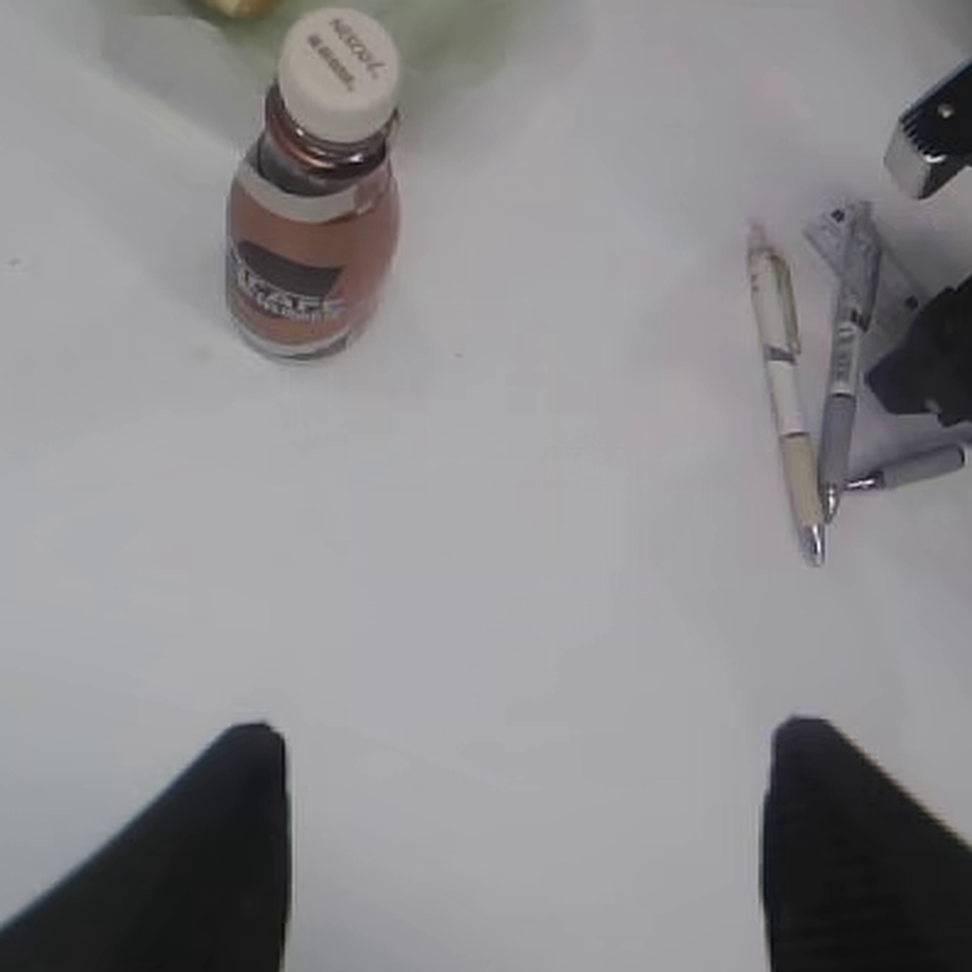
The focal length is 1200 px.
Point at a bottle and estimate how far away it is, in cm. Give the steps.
Pixel: (312, 204)
Edge pixels: (234, 181), (394, 186)
Size in pixels = √((394 − 234)² + (186 − 181)²) = 160 px
Actual size ≈ 5.1 cm
Distance from the camera = focal length × actual size / size in pixels = 1200 × 5.1 / 160 = 38.2 cm
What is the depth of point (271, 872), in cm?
11.0
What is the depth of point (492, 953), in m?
0.436
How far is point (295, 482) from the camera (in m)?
0.457
